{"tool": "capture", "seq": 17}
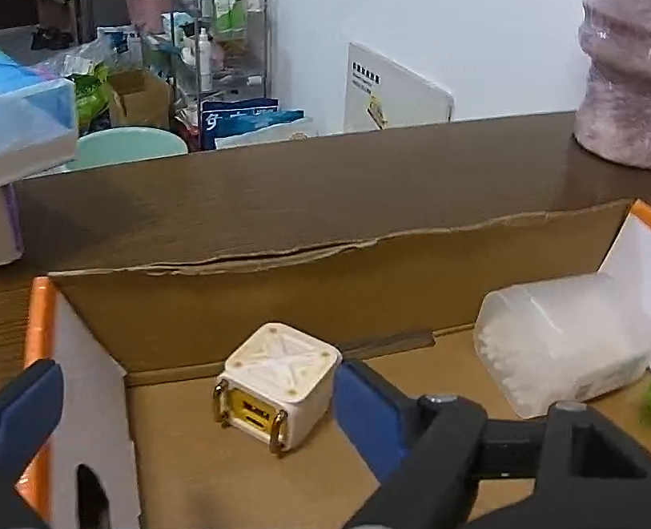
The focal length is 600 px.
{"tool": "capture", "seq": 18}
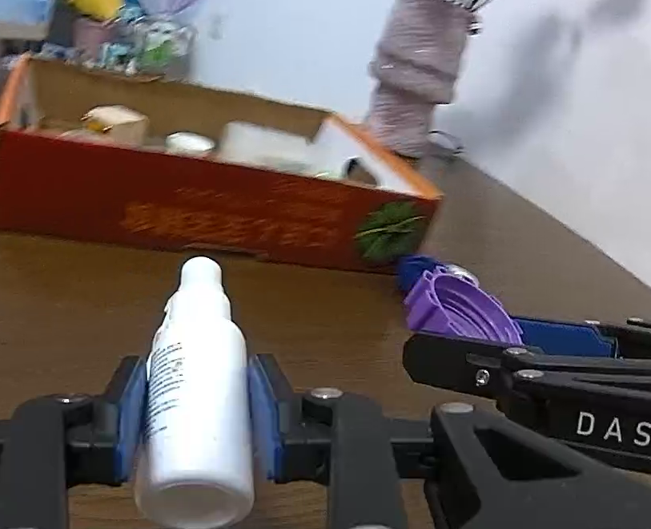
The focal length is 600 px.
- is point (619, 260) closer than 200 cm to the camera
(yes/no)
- Yes
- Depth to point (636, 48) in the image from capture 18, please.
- ~74.4 cm
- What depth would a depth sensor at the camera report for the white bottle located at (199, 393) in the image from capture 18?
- ~12.9 cm
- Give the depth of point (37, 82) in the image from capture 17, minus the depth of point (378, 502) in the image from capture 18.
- 21.3 cm
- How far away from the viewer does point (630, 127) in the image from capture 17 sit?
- ~53.1 cm
